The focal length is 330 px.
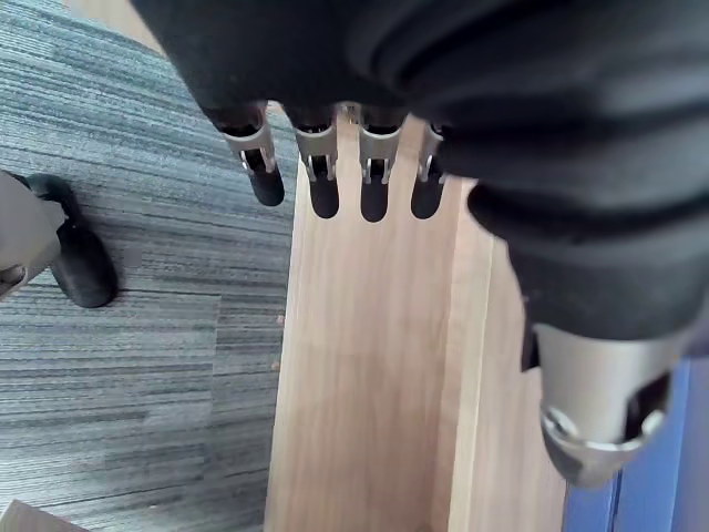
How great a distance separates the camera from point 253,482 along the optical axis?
62.3 cm

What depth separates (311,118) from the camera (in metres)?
0.112

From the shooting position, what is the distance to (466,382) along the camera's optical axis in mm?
271

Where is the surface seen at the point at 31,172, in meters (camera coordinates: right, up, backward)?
(-0.457, 0.142, -0.461)

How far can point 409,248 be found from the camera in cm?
68.4

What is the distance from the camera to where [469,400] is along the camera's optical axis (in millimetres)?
264

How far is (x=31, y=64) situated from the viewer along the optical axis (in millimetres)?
456

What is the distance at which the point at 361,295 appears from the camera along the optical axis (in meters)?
0.639

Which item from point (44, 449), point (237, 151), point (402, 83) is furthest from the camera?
point (44, 449)

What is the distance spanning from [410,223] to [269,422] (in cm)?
47.1

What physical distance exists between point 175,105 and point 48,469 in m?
0.572

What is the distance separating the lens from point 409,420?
2.295 feet

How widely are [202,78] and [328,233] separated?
1.769 feet

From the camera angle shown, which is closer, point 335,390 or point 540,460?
point 540,460

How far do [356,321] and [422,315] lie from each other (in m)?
0.155

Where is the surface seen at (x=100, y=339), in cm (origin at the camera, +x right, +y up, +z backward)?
(-39.3, -9.5, -50.3)

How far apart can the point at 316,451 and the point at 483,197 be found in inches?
25.67

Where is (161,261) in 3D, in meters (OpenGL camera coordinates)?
(-0.323, 0.024, -0.539)

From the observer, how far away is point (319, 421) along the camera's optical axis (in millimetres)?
613

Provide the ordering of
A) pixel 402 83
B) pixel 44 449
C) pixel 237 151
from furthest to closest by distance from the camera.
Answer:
pixel 44 449 → pixel 237 151 → pixel 402 83

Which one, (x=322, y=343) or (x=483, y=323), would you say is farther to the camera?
(x=322, y=343)

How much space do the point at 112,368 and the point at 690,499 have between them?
0.676m

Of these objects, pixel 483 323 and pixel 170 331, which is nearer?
pixel 483 323
